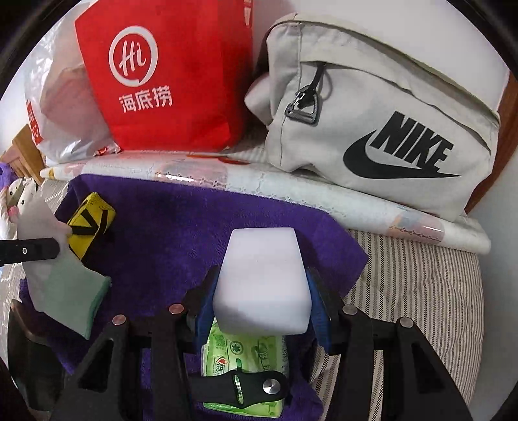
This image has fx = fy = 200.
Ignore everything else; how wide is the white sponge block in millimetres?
49
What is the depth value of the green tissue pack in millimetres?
106
